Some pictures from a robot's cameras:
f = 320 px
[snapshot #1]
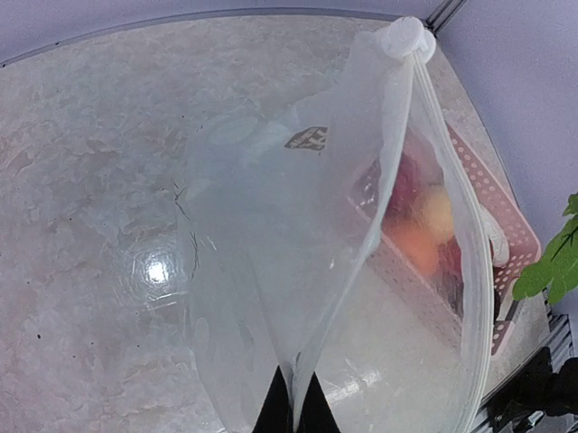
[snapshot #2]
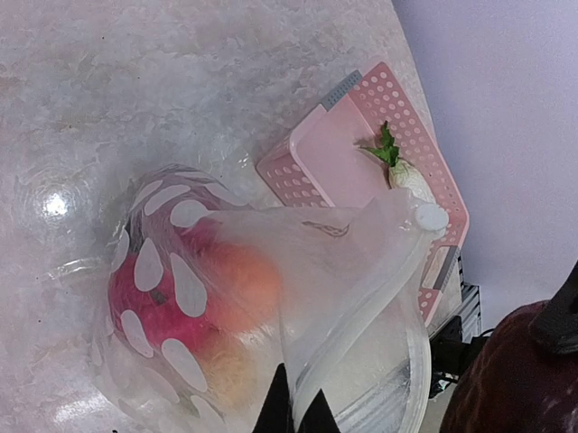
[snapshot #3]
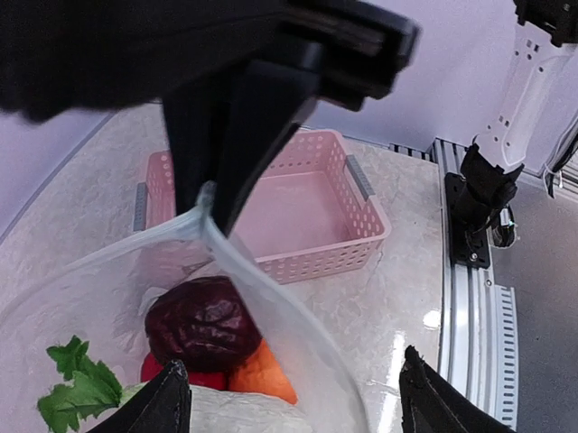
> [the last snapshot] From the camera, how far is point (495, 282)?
0.41 metres
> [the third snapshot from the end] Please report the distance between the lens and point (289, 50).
0.45 metres
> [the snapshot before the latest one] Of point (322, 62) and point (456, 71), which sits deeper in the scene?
point (456, 71)
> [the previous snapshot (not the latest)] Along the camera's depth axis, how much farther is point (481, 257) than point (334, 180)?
0.22 metres
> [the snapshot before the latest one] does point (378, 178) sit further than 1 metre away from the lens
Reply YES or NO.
NO
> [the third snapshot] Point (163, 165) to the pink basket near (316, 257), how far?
0.27 metres
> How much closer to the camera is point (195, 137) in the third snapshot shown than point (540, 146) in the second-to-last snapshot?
0.36 metres
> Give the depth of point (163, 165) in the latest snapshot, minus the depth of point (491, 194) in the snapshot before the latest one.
-0.12 metres
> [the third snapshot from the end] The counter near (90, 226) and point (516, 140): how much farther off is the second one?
0.22 metres
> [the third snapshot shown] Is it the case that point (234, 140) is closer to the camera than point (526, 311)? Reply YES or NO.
YES
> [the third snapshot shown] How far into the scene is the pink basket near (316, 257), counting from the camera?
0.36 metres
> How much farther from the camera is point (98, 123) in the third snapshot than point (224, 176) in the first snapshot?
0.28 metres
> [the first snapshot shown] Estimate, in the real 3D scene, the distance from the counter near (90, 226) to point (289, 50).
0.38 metres
